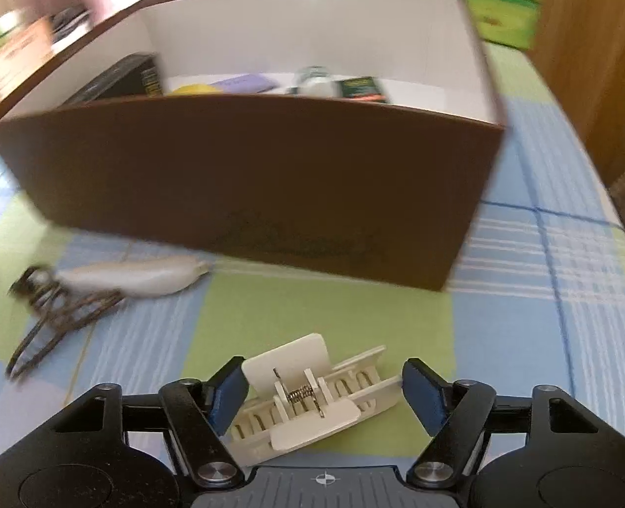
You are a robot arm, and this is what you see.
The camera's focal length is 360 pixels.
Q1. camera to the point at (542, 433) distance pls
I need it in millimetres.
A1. 60 mm

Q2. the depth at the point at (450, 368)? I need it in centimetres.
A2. 17.9 cm

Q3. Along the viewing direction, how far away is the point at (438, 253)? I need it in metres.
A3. 0.179 m

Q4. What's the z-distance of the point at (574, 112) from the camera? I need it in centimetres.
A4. 58.3 cm

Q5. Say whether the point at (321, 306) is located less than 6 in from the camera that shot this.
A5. no

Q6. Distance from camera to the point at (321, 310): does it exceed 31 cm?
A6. no

